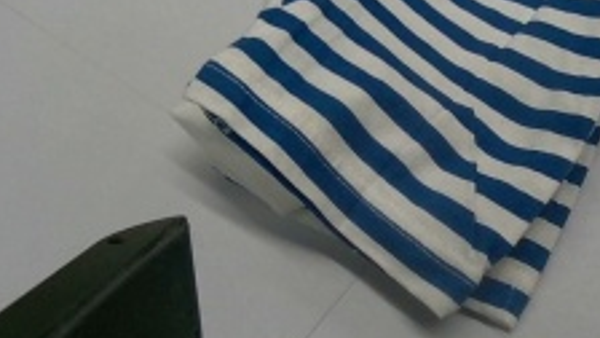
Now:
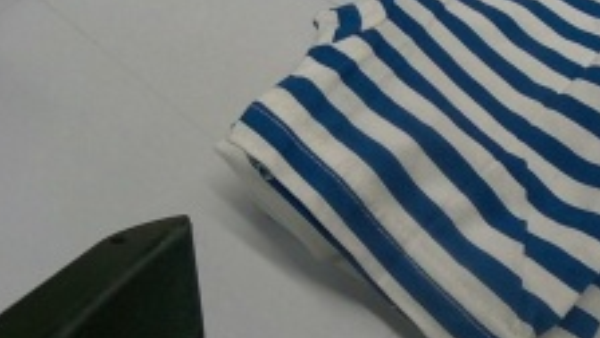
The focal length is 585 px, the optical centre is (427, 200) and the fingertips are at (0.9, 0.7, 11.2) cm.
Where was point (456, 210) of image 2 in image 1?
[409, 156]
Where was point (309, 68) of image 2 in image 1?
[260, 29]
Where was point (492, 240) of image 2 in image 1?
[444, 181]
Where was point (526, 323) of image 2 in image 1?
[481, 252]
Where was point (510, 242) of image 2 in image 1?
[461, 182]
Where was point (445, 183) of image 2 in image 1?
[398, 132]
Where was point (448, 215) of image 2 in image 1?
[402, 161]
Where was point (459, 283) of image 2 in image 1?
[416, 221]
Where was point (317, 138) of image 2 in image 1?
[272, 93]
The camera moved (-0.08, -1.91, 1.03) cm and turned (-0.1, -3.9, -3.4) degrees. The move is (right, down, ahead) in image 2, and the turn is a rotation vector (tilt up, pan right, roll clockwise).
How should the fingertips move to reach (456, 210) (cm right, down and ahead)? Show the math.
Match in image 1: (409, 156)
Lens distortion: small
Without the rotation = (409, 156) rotated by (0.1, 3.9, 3.4) degrees = (451, 155)
Shift in y = 155 - 210 = -55 px
Pixels from centre = 155 - 200 = -45 px
Depth = (focal length * move down - pixels from centre * move ahead) / shift = (585 * (-1.91) - (-45) * 1.03) / (-55) = (-1117.35 - (-46.35)) / (-55) = -1071 / (-55) = 19.5 cm
Right of the camera = (x - centre x) * depth / focal length = (456 - 427) * 19.5 / 585 = 1.0 cm
Down from the camera = (y - centre y) * depth / focal length = (210 - 200) * 19.5 / 585 = 0.3 cm
Offset = (right, down, depth) - fingertips = (1.0, 0.3, 19.5) - (0.9, 0.7, 11.2) = (0.1, -0.4, 8.3) cm
If I closed now, would that point be between the fingertips? no
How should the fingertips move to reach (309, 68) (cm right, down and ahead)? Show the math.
Match in image 1: (260, 29)
Lens distortion: small
Without the rotation = (260, 29) rotated by (0.1, 3.9, 3.4) degrees = (312, 22)
Shift in y = 22 - 68 = -46 px
Pixels from centre = 22 - 200 = -178 px
Depth = (focal length * move down - pixels from centre * move ahead) / shift = (585 * (-1.91) - (-178) * 1.03) / (-46) = (-1117.35 - (-183.34)) / (-46) = -934.01 / (-46) = 20.3 cm
Right of the camera = (x - centre x) * depth / focal length = (309 - 427) * 20.3 / 585 = -4.1 cm
Down from the camera = (y - centre y) * depth / focal length = (68 - 200) * 20.3 / 585 = -4.6 cm
Offset = (right, down, depth) - fingertips = (-4.1, -4.6, 20.3) - (0.9, 0.7, 11.2) = (-5.0, -5.3, 9.1) cm
If I closed now, would that point be between the fingertips? no
